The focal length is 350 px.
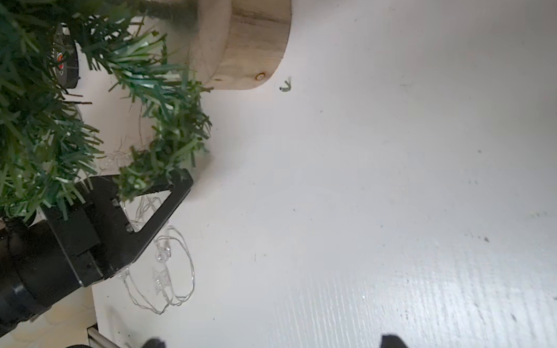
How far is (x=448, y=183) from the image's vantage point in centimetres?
18.0

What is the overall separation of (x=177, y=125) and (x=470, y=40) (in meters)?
0.136

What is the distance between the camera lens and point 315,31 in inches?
8.74

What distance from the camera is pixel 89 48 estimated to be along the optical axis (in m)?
0.132

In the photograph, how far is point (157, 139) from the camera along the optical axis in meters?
0.142

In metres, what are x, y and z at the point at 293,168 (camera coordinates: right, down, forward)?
(0.011, -0.004, 0.253)

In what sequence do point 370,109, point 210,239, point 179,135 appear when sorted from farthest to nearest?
1. point 210,239
2. point 370,109
3. point 179,135

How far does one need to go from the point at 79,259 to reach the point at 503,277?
0.874 ft

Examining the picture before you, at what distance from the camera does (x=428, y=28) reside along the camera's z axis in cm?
17.5

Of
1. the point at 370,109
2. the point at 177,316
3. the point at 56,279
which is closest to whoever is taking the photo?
the point at 370,109

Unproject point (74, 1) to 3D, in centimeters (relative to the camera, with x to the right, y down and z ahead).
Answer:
(-7.3, -5.8, 12.1)

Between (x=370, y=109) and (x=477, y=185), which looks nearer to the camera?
(x=477, y=185)

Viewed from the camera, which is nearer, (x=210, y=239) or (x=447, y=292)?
(x=447, y=292)

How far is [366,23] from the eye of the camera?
0.646 feet

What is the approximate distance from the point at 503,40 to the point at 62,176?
0.202 m

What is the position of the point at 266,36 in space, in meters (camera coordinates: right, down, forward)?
(-0.008, -0.085, 0.229)

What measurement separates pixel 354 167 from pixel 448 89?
0.217ft

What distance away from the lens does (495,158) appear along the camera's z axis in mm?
164

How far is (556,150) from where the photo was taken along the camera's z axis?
0.148 metres

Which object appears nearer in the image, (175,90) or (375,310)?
(175,90)

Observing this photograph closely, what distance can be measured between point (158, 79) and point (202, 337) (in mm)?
313

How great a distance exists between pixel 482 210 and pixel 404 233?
0.042 meters

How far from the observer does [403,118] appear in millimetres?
191
